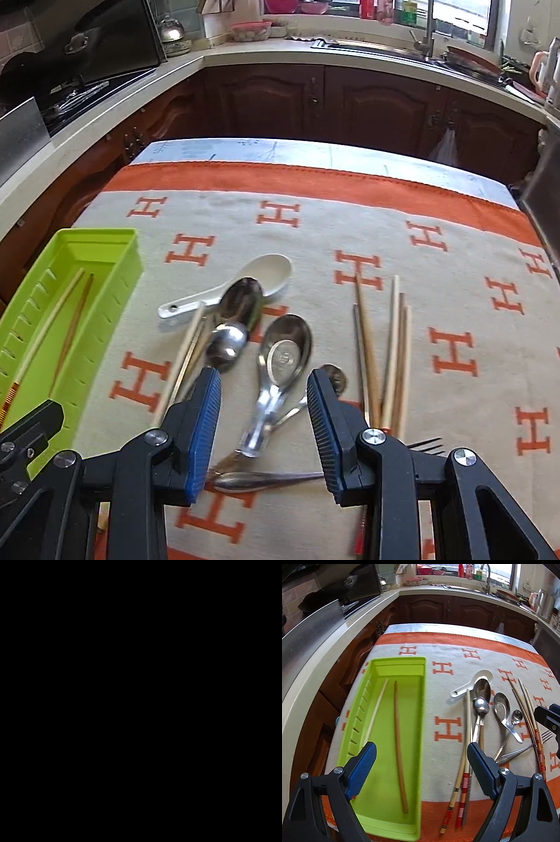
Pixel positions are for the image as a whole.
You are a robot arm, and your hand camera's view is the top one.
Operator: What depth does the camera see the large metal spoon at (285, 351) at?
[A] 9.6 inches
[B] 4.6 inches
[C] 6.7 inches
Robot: A
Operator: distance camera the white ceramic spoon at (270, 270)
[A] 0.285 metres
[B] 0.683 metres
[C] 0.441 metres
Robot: A
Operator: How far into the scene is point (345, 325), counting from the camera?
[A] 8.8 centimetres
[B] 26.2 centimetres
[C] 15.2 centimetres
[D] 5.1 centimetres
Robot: B
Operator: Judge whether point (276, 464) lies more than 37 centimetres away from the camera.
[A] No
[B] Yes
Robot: A
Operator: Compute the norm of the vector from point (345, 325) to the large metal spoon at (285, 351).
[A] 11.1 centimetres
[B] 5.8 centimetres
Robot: B
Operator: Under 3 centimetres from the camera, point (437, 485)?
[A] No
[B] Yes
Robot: A
